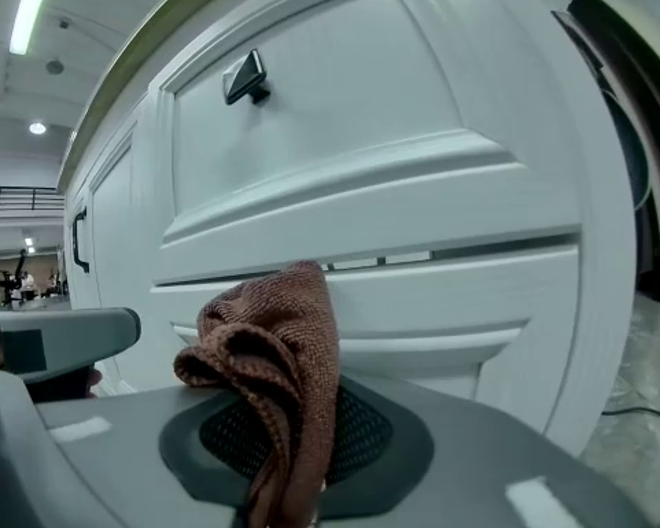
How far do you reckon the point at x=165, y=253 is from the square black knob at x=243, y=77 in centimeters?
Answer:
14.0 centimetres
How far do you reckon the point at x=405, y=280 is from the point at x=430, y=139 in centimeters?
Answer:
6.4 centimetres
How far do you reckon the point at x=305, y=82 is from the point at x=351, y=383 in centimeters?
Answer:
15.8 centimetres
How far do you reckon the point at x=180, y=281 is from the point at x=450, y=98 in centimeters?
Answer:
20.7 centimetres
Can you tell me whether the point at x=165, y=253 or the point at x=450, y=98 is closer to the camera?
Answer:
the point at x=450, y=98
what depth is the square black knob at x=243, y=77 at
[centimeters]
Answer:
8.6 centimetres
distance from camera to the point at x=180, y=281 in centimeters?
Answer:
13.8 centimetres
